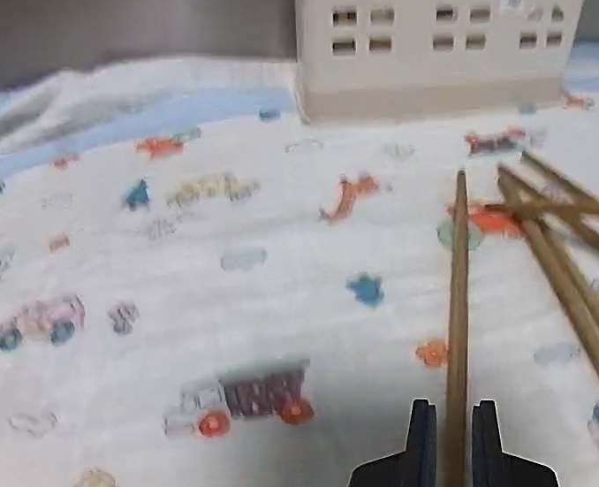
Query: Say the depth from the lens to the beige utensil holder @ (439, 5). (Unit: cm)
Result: Around 29.8 cm
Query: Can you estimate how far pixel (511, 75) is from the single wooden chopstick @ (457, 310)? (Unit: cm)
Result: Around 20.4 cm
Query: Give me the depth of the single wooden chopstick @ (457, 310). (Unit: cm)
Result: Around 21.3 cm
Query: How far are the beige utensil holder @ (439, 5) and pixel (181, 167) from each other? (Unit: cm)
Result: Around 17.9 cm
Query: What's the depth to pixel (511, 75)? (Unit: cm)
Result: Around 33.7 cm
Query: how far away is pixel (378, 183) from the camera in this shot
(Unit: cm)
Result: Around 28.9 cm
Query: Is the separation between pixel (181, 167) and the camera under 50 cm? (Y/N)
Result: Y
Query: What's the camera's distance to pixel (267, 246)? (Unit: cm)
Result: Around 25.6 cm
